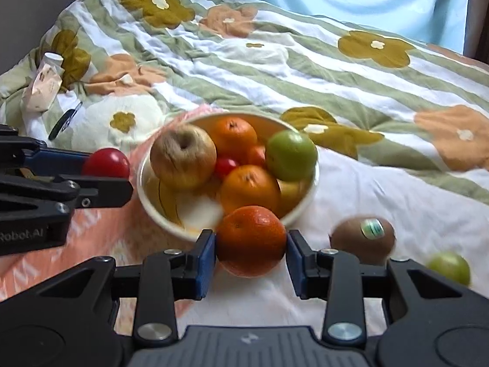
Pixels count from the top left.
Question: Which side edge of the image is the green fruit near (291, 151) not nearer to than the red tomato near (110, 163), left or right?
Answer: left

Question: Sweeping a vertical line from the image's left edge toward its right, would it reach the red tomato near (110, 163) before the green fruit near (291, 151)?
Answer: yes

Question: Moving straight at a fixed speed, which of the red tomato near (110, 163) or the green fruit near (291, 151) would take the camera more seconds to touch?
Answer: the green fruit

